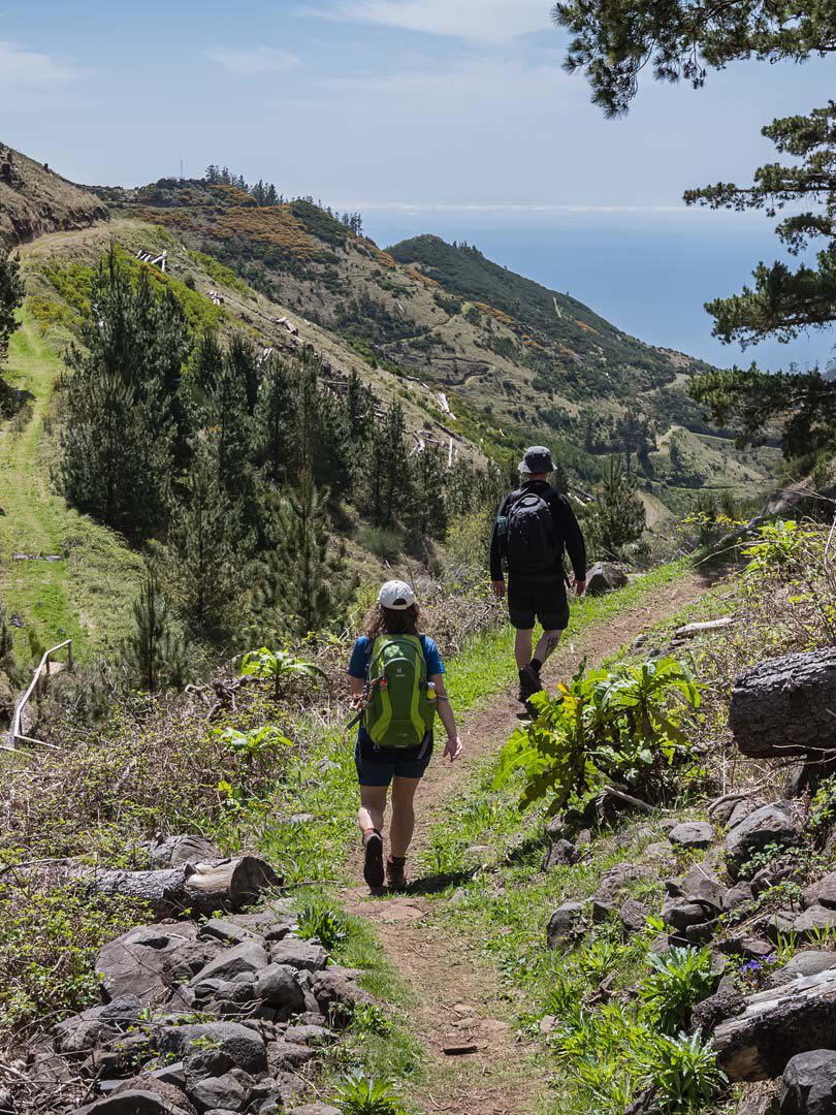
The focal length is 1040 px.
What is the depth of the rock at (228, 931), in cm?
524.6
